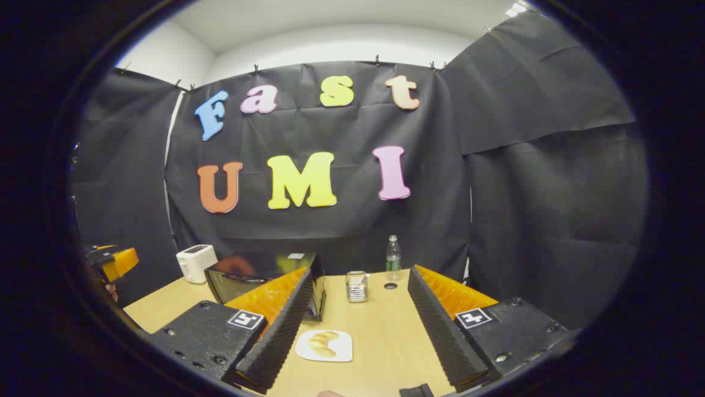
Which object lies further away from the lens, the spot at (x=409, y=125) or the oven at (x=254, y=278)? The spot at (x=409, y=125) is the more distant one.
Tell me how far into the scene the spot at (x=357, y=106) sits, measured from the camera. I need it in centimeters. Around 95.7 centimeters.
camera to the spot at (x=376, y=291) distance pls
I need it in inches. 27.5 inches, roughly.
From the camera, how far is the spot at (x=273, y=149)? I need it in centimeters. 88.9 centimeters or so.
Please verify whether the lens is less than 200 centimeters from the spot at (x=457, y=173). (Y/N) Y
